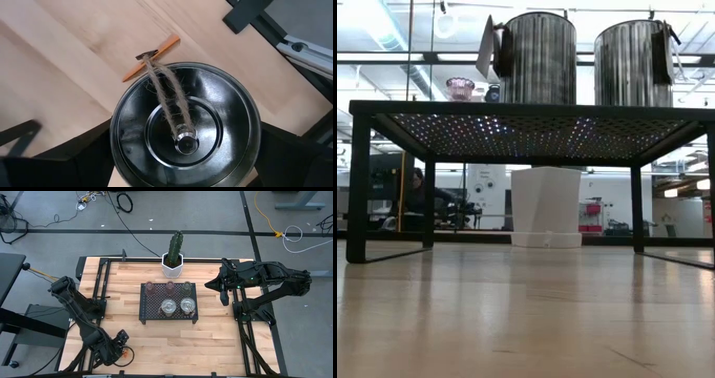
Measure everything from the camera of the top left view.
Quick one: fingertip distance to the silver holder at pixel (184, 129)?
26 millimeters.
